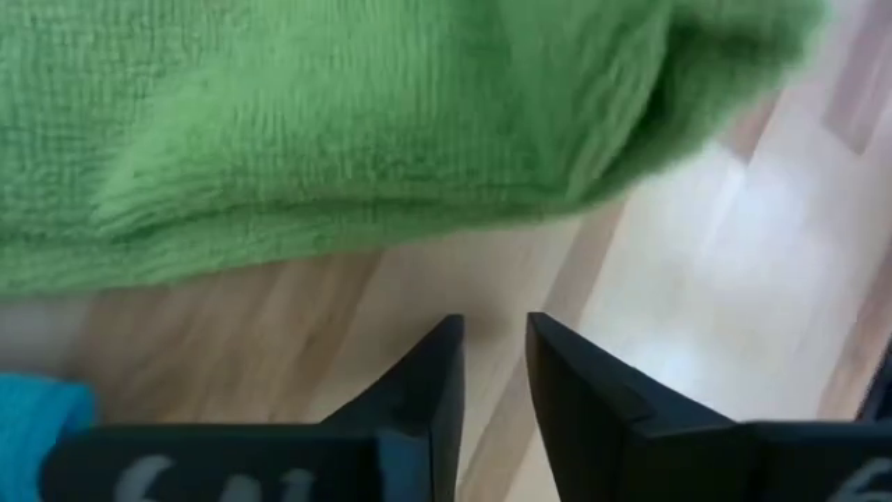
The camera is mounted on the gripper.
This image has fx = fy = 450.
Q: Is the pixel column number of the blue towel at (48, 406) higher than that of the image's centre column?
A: no
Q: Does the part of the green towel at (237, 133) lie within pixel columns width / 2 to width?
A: no
